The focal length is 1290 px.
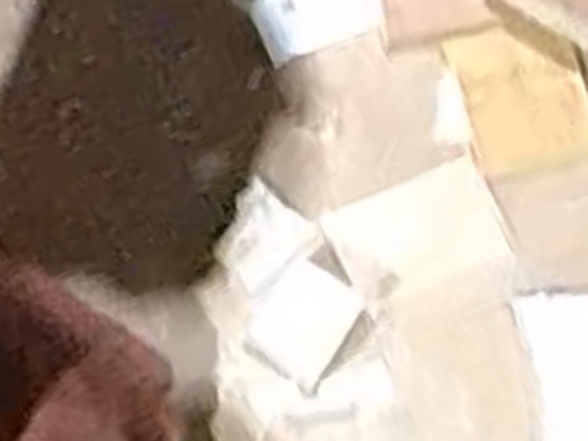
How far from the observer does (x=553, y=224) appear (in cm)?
58.5

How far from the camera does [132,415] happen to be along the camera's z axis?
0.524 meters

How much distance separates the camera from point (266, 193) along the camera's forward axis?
58.8 cm

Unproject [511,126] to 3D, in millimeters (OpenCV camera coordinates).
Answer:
(101, -43, 596)

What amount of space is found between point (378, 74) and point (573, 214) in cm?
11.1

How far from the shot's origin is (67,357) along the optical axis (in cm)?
50.5

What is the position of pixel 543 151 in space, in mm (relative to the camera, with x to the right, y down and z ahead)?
(115, -32, 594)

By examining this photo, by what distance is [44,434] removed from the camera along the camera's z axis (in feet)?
1.618

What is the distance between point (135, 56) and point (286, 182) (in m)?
0.095

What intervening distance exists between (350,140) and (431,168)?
0.039 meters

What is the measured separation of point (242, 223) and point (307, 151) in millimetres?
45

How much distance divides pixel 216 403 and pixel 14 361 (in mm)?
95

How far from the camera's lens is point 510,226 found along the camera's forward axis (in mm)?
586

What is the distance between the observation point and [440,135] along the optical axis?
1.958ft

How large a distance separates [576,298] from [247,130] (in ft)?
0.552

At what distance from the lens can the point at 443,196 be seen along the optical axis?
1.935 ft

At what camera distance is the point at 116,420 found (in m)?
0.508

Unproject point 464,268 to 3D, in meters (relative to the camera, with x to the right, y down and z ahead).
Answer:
(0.077, 0.022, 0.582)
